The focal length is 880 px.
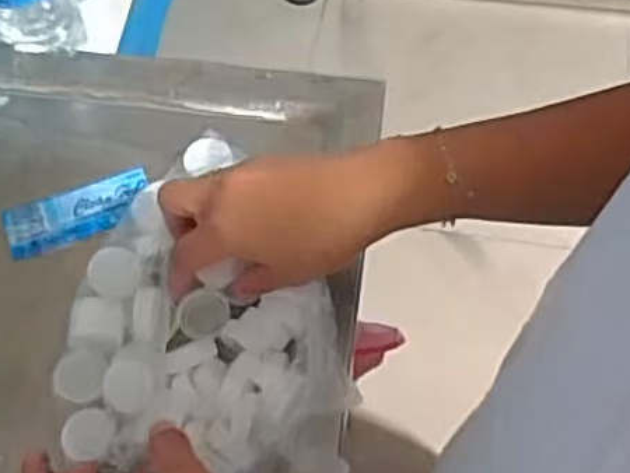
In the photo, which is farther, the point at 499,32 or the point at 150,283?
the point at 499,32

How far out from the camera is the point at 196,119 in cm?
60.2

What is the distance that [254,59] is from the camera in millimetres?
1662

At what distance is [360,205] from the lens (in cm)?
45.2

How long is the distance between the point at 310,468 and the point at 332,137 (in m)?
0.23

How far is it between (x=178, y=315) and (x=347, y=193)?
14.6 cm

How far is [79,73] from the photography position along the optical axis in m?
0.62

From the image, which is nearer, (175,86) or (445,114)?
(175,86)

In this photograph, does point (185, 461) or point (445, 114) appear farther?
point (445, 114)

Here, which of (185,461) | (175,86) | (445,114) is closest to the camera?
(185,461)

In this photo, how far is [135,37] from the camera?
73.9cm

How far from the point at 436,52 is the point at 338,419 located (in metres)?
1.30

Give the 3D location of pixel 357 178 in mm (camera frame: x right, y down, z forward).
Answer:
(23, -31, 458)

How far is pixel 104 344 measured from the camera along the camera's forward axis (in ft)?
1.73

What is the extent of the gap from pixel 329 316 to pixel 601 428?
24.2 cm

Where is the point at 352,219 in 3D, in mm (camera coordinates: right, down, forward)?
(20, -9, 453)

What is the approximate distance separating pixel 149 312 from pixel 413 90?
122.3 cm

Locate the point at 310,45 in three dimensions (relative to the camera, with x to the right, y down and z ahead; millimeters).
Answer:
(-8, -369, 1686)

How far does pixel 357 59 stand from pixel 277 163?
49.18 inches

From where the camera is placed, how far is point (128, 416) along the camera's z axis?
512 millimetres

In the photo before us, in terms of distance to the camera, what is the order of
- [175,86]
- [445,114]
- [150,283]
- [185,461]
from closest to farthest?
[185,461] < [150,283] < [175,86] < [445,114]

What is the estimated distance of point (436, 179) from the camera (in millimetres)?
449

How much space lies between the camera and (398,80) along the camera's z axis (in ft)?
5.50
